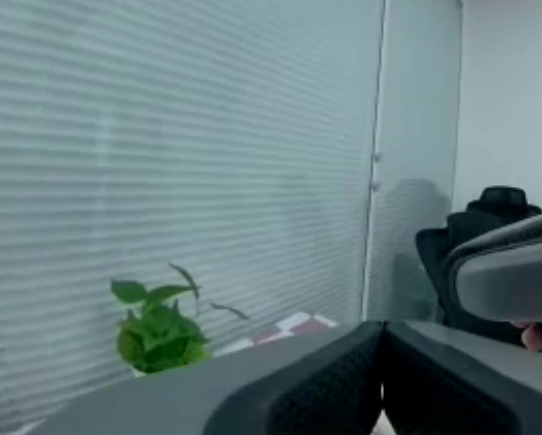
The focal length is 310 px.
Give me the depth of pixel (421, 182). [millimeters]
1381 mm
From the camera's point of view, is pixel (254, 112) or pixel (489, 205) farther away?
Pixel (489, 205)
At what distance from the camera does pixel (534, 62) appear (millimeters)?
1359 mm
How much distance separates the camera from pixel (425, 353) (millimeters)?
79 mm
I need to know: is pixel (155, 34) nearer the camera than pixel (254, 137) is? Yes or no?
Yes
